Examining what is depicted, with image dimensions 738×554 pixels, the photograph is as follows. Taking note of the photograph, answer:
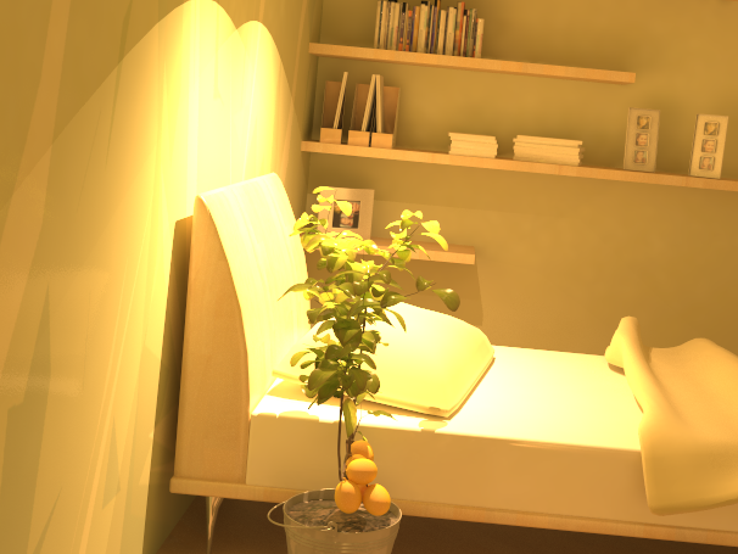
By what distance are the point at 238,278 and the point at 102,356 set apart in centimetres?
55

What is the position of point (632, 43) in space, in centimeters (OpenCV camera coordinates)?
(113, -101, 453)

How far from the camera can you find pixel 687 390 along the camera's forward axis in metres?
3.03

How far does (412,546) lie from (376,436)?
44 cm

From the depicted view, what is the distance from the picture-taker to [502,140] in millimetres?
4642

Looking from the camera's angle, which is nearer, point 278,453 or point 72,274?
point 72,274

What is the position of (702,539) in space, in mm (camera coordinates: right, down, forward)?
(796, 628, 2579)

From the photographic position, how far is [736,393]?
9.57ft

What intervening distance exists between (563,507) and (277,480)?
688 millimetres

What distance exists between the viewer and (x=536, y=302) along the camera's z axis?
473 cm

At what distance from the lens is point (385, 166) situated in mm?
4705

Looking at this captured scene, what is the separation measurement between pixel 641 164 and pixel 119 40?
2891 mm

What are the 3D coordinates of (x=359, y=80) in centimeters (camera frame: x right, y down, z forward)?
(-4, -85, 466)

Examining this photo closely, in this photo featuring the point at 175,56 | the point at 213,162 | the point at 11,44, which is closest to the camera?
the point at 11,44

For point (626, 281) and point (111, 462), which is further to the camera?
point (626, 281)

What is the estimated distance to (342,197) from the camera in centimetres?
451

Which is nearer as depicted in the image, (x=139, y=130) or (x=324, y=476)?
(x=139, y=130)

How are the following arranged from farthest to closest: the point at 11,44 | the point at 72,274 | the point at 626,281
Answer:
the point at 626,281, the point at 72,274, the point at 11,44

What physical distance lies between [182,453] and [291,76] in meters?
1.78

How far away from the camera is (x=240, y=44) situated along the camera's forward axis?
3.07m

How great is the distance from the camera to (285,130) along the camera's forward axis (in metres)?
4.00

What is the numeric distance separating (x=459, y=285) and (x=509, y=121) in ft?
2.47

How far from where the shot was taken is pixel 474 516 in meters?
2.62
